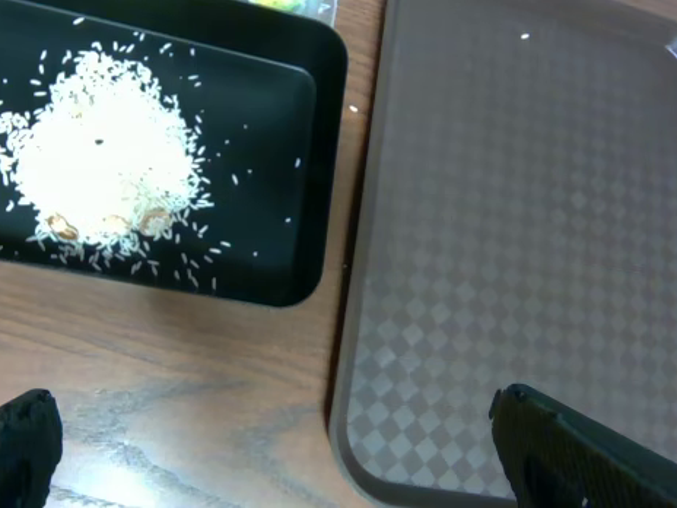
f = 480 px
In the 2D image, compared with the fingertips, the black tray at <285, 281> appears higher.
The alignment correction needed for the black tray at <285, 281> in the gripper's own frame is 0.008 meters right and 0.082 meters down.
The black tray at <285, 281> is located 0.211 meters from the end effector's fingertips.
